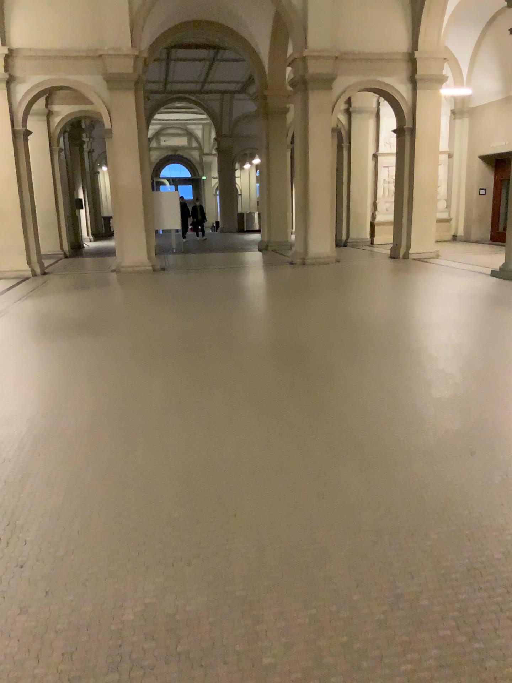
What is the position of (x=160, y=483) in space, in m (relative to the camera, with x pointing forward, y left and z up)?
(3.09, 0.52, -0.81)

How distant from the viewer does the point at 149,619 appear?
2082 mm

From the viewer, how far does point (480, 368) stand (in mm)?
4988

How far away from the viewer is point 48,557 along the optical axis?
2469mm

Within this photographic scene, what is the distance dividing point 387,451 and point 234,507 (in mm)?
1089

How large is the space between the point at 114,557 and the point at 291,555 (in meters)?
0.76

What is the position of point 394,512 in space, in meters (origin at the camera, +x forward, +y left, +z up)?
(2.75, -0.68, -0.86)

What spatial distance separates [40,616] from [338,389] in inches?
116

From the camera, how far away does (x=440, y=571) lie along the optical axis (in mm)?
2312

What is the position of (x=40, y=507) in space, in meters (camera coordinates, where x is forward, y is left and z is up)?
(2.89, 1.10, -0.88)

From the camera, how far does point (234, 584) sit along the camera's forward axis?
2260mm

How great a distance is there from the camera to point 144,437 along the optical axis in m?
3.72

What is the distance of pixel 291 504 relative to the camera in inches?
112

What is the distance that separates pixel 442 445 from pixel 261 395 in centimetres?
154

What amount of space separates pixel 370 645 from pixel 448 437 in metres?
1.91

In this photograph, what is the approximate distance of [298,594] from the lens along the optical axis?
7.18 feet

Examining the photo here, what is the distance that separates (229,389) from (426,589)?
2.69 meters

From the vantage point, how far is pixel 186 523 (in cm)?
271
